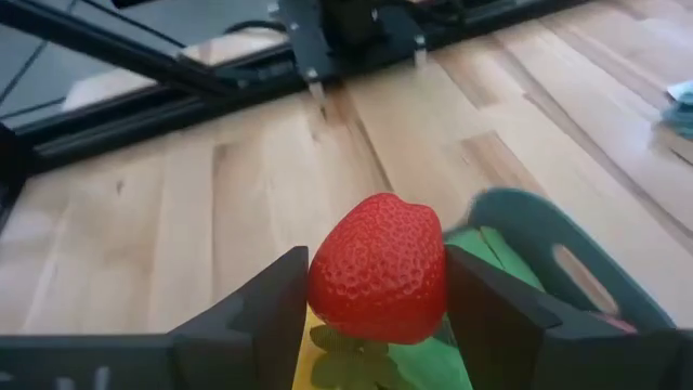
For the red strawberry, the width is 0.037 m.
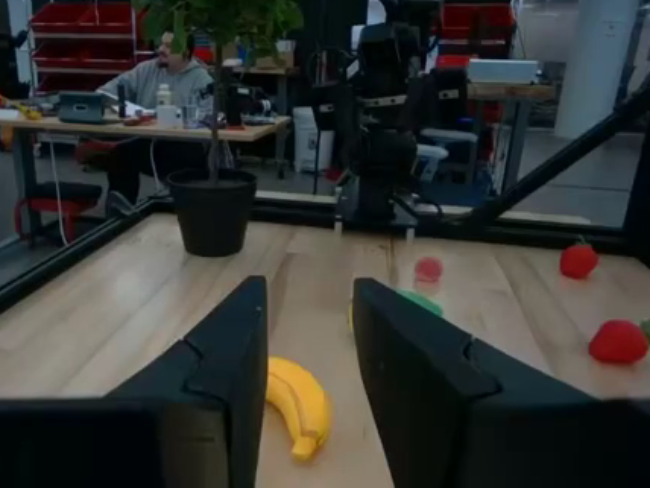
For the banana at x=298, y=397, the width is 0.033 m.
